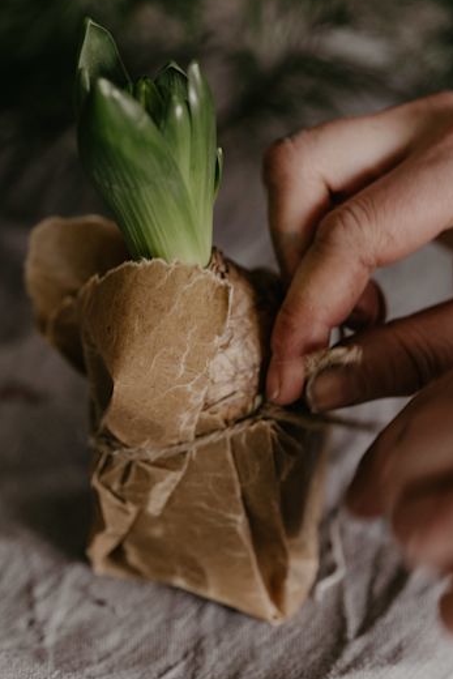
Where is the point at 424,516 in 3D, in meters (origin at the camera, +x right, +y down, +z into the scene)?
(0.05, 0.05, 0.31)

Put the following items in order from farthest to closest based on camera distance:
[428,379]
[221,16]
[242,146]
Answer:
[221,16] → [242,146] → [428,379]

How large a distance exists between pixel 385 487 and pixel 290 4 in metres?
0.38

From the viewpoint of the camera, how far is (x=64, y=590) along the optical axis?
15.4 inches

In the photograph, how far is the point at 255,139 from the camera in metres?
0.60

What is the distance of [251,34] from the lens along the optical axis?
0.61m

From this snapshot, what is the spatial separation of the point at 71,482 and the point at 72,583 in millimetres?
49

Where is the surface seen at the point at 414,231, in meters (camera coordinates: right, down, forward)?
(0.06, -0.03, 0.35)

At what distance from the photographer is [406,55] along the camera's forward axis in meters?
0.62

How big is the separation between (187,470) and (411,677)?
3.8 inches

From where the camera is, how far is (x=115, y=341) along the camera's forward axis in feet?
1.07

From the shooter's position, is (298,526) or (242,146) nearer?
(298,526)

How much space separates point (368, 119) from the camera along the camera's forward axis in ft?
1.21

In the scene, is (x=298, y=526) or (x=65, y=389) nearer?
(x=298, y=526)

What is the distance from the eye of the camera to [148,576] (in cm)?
39

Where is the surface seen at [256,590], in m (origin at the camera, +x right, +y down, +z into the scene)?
(0.01, 0.08, 0.37)

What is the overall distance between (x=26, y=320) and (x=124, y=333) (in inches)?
8.6

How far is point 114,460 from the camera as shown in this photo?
1.15ft

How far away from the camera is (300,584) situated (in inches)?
14.7

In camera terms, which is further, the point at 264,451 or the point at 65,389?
the point at 65,389

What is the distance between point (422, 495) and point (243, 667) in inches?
3.7

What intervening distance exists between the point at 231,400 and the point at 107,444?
42 mm

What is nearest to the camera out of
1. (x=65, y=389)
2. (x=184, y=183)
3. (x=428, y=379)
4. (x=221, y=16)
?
(x=184, y=183)
